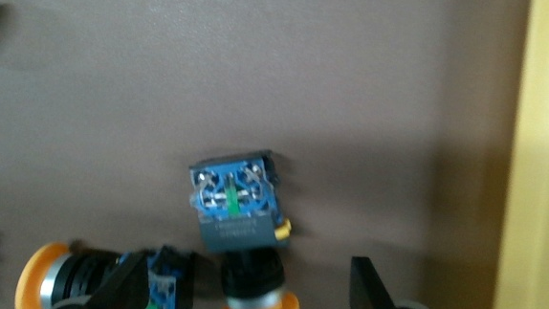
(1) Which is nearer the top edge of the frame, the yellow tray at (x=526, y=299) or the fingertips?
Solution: the fingertips
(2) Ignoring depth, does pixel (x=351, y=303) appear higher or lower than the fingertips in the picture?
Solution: lower
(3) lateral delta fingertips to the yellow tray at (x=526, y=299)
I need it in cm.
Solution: 11.3 right
